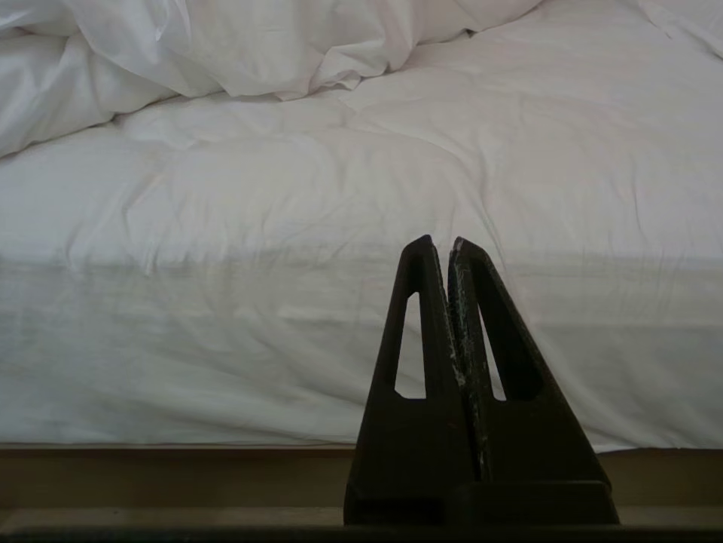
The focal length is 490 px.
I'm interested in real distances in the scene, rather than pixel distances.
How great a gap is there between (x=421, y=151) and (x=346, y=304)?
0.161m

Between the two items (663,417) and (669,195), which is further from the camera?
(663,417)

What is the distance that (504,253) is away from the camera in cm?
37.9

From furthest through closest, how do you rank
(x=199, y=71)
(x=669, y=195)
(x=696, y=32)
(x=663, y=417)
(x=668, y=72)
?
(x=696, y=32) → (x=668, y=72) → (x=199, y=71) → (x=663, y=417) → (x=669, y=195)

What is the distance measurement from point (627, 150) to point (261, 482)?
66.8cm

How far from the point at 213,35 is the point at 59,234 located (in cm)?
25.6

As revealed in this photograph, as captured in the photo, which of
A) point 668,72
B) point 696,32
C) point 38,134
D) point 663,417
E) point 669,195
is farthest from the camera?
point 696,32

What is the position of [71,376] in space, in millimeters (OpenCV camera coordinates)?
(-268, 98, 481)

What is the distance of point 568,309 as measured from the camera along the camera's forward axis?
38.4cm

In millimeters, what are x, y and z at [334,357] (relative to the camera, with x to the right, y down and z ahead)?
(-23, 76, 430)

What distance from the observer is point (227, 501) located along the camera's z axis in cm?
78.1

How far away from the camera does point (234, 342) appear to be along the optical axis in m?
0.437

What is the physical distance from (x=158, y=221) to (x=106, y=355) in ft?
0.443

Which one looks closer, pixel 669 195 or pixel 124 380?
pixel 669 195

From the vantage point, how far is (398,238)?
1.279 ft

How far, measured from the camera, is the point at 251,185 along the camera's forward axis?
0.437 m

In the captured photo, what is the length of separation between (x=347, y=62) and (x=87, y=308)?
40.1cm

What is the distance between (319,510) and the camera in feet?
2.521

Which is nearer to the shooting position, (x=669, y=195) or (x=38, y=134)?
(x=669, y=195)

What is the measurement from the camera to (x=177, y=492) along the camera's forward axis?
0.784 metres

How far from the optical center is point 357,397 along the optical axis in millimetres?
454

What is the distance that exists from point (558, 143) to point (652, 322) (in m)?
0.191

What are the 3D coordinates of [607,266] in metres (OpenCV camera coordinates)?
(0.197, -0.004, 0.371)
